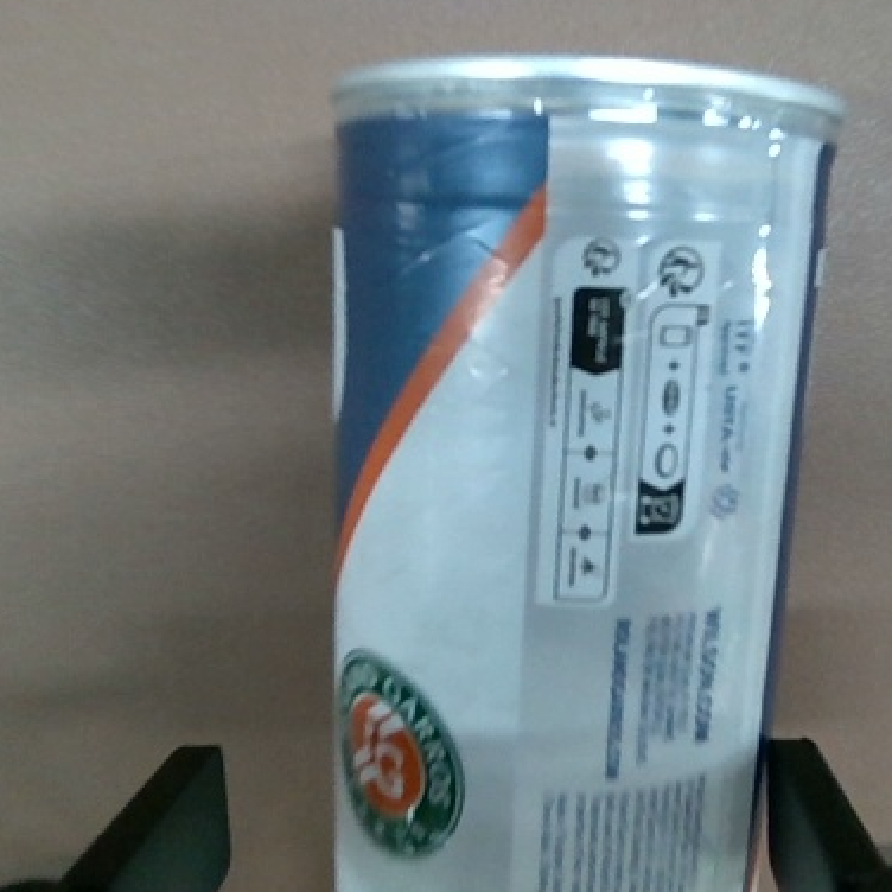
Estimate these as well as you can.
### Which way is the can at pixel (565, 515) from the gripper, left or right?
right

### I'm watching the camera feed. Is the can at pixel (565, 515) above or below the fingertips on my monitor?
above

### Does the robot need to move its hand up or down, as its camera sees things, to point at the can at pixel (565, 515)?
up

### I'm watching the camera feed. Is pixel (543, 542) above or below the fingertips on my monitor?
above

